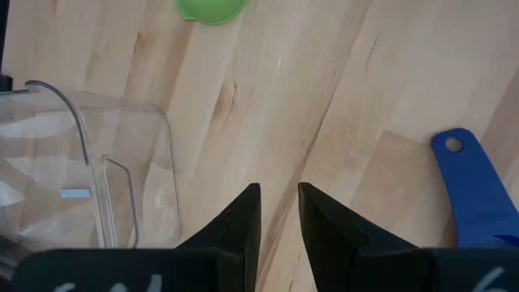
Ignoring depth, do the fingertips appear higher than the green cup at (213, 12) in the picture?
nope
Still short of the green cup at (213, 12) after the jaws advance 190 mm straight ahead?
nope
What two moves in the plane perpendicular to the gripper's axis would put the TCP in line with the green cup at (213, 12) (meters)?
0.046 m to the left / 0.084 m up
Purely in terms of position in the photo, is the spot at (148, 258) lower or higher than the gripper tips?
lower
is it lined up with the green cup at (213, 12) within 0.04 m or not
nope
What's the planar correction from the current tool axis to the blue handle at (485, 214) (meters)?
0.152 m to the right / 0.054 m down
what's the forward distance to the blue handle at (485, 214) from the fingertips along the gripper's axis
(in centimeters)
6.1 cm
